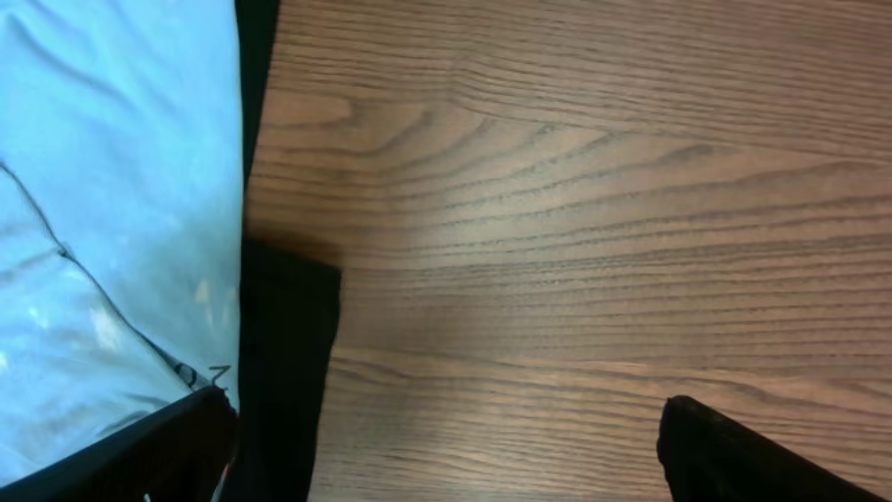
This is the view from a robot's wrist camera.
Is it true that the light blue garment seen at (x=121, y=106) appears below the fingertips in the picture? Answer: no
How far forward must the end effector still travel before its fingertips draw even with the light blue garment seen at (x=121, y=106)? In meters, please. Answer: approximately 0.141 m
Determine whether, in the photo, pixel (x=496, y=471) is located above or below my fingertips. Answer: below
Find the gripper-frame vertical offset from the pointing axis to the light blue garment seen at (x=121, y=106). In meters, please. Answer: 0.042 m up
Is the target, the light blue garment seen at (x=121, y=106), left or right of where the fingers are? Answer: left
